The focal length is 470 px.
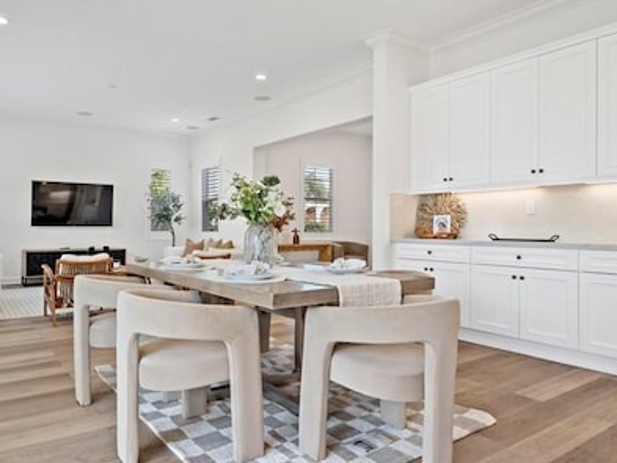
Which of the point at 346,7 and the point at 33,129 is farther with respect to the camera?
the point at 33,129

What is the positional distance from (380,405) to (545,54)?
3.17 meters

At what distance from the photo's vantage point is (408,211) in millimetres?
5079

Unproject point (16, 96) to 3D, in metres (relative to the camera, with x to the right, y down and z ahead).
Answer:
(-4.34, -2.01, 6.60)

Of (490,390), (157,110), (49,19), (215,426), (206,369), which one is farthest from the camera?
(157,110)

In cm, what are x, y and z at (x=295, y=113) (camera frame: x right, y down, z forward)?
(-21, -171, 683)

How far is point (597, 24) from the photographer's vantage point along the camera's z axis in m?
4.02

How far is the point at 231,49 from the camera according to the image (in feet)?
16.5

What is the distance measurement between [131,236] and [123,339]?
7664 millimetres

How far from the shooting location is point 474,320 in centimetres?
433

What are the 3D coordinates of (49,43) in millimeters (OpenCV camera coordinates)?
(-2704, -1964, 4652)

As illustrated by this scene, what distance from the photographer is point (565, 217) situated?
4308 mm

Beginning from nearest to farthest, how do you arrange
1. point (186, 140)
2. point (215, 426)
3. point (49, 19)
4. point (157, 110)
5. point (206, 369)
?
point (206, 369)
point (215, 426)
point (49, 19)
point (157, 110)
point (186, 140)

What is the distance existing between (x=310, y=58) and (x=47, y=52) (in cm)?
290

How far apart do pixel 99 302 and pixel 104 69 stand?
156 inches

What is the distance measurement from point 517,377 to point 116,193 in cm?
780

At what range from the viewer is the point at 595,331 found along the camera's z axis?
3648 mm

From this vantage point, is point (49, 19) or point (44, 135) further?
point (44, 135)

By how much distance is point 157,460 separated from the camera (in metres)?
2.07

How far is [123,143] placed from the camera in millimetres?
9031

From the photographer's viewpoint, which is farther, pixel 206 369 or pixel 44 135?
pixel 44 135

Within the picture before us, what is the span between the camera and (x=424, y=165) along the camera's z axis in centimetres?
492

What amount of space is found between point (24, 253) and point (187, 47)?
16.8 feet
